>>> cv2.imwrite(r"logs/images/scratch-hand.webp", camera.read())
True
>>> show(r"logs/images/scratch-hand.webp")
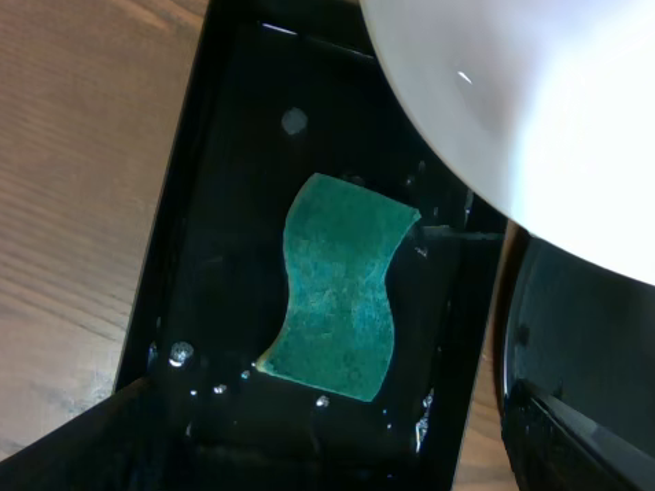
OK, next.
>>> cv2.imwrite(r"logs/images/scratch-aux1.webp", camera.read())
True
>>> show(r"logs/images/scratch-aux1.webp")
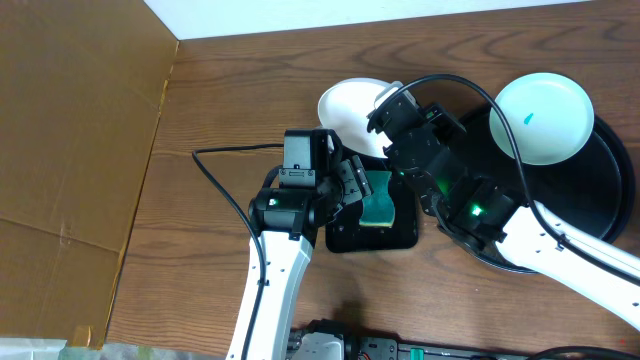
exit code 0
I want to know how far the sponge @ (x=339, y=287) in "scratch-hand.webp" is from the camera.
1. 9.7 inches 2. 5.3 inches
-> 1
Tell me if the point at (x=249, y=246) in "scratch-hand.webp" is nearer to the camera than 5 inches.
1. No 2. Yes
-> 1
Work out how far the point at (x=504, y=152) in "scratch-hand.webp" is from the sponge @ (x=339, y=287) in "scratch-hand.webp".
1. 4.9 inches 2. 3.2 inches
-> 1
